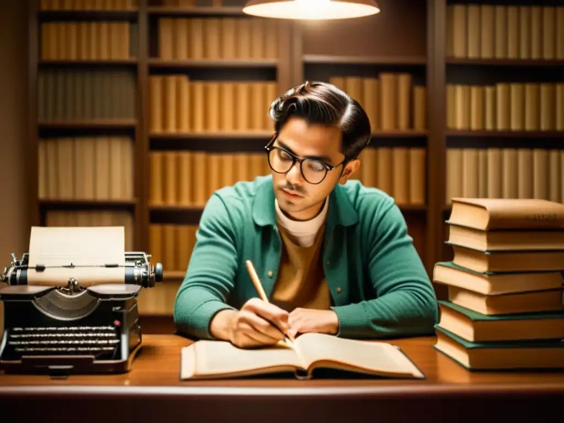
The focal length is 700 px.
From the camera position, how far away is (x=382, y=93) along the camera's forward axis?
3553 millimetres

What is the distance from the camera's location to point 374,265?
6.19 ft

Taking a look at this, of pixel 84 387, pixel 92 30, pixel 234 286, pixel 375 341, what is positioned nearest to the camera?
pixel 84 387

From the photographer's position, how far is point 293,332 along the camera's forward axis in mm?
1479

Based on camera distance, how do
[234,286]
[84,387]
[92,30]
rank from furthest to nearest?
[92,30] → [234,286] → [84,387]

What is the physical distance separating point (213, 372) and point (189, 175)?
2.43m

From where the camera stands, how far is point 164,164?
356 centimetres

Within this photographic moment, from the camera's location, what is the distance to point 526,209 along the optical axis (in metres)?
1.34

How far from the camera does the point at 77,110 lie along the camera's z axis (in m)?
3.55

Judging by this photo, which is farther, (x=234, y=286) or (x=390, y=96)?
(x=390, y=96)

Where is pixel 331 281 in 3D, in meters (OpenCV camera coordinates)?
(0.13, 0.19, 1.90)

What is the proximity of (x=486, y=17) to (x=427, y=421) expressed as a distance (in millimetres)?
2815

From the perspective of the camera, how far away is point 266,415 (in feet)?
3.78

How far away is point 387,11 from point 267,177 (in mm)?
2095

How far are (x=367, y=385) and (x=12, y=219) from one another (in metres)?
3.08

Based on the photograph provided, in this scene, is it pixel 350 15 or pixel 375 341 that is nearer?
pixel 375 341

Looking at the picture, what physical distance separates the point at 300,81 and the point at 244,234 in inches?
69.2

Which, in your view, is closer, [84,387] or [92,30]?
[84,387]

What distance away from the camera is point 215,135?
3547 millimetres

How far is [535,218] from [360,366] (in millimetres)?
451

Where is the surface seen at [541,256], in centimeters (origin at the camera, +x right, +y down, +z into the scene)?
(50, 9, 136)

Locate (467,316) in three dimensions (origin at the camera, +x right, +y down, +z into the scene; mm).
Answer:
(351, 199, 1322)

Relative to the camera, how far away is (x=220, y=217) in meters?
1.89
